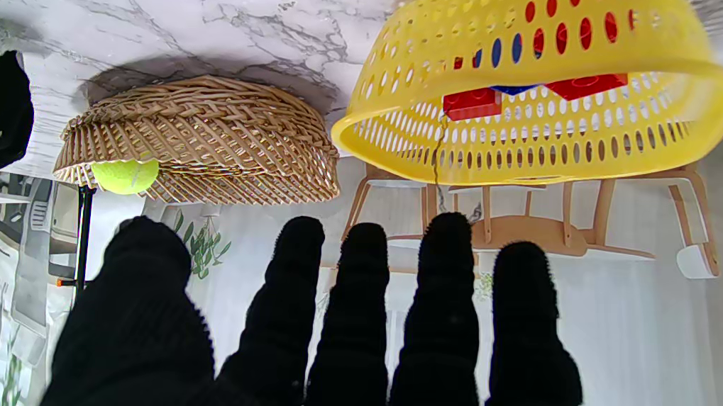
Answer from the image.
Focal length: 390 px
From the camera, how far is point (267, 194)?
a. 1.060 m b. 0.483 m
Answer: b
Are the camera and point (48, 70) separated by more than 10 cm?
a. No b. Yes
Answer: b
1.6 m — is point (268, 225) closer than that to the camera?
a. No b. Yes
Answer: b
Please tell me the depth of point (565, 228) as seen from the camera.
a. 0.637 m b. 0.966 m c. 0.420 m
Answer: a
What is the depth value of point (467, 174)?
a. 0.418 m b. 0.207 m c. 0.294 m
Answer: c
